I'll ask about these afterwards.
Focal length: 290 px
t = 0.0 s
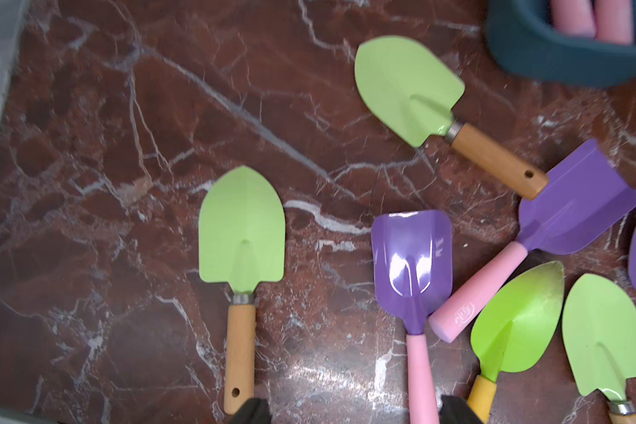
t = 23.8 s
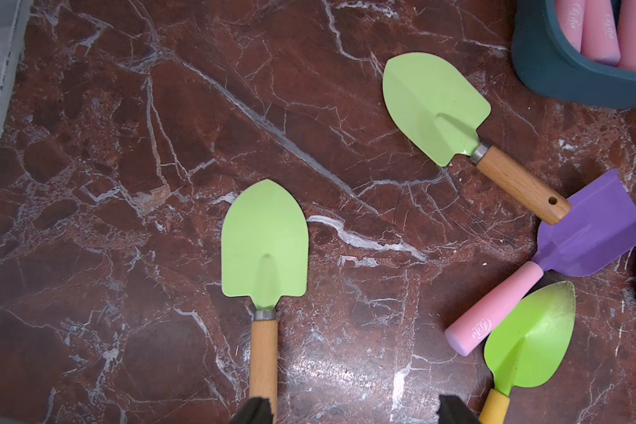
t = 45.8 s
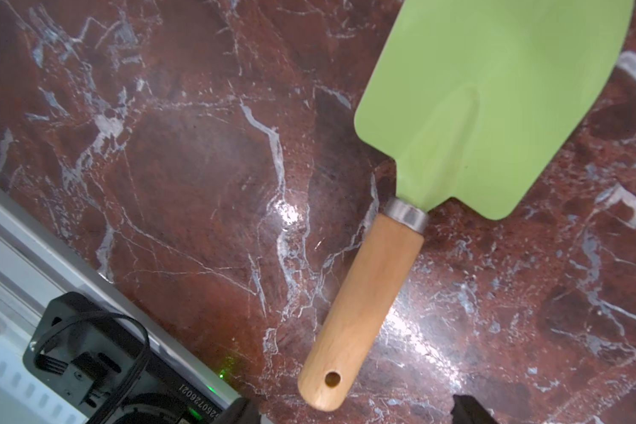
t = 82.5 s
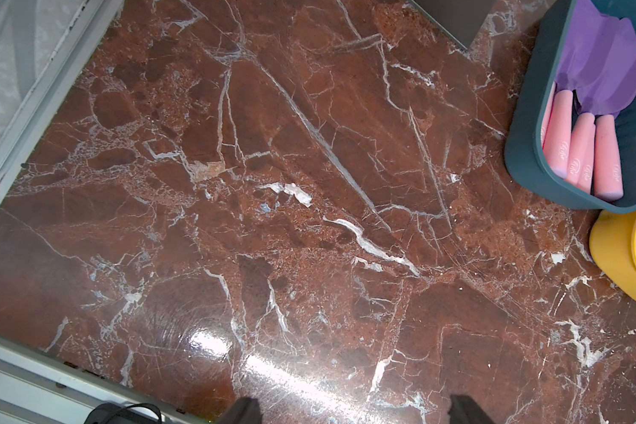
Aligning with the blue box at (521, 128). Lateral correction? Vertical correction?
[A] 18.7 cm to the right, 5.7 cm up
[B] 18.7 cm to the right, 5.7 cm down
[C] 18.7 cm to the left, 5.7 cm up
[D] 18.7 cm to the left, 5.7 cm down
A
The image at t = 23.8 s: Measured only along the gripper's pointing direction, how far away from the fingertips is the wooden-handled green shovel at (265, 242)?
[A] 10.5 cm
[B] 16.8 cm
B
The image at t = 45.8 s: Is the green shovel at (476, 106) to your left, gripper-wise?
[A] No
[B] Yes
A
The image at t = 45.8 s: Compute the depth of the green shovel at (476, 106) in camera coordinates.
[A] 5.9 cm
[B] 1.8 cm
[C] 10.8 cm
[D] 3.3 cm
C
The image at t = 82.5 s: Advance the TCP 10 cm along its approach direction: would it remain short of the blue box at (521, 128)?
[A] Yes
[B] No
A
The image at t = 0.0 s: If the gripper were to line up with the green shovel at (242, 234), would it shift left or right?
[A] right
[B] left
B
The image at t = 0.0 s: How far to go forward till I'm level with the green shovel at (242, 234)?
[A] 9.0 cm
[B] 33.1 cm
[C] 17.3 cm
C
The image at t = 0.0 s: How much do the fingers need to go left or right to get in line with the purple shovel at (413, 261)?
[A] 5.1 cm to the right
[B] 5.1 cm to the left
A
